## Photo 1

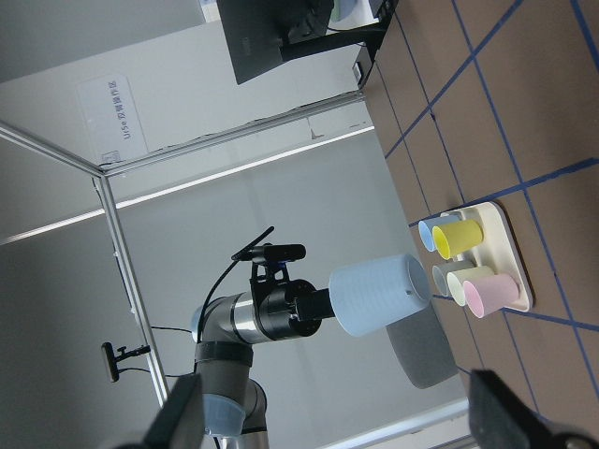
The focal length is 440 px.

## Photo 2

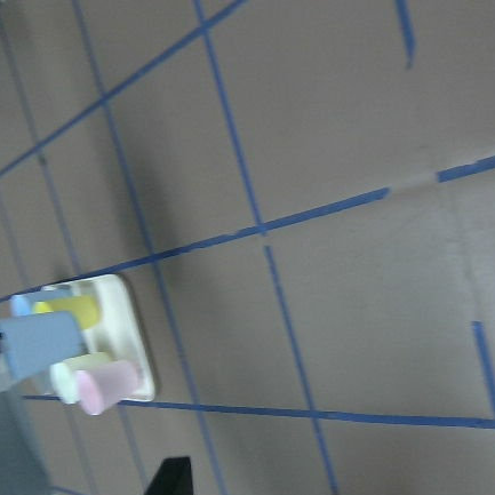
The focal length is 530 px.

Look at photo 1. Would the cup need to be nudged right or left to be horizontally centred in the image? left
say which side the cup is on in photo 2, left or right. left
